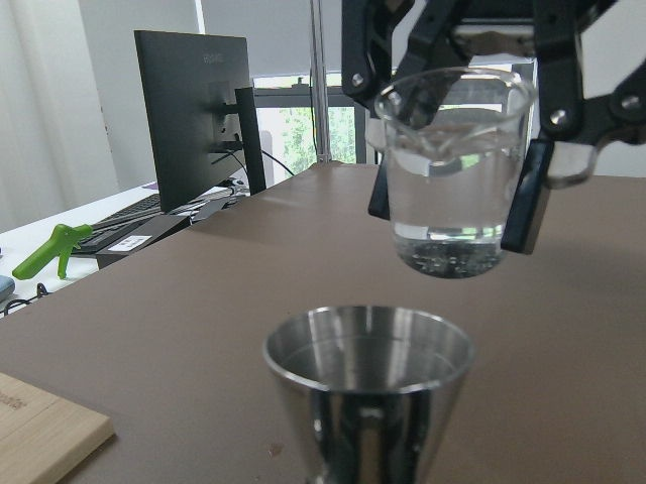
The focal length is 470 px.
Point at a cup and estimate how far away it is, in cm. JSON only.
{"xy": [456, 120], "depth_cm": 15.5}
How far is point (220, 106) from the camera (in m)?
1.073
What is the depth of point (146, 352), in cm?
50.9
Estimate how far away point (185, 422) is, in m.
0.405
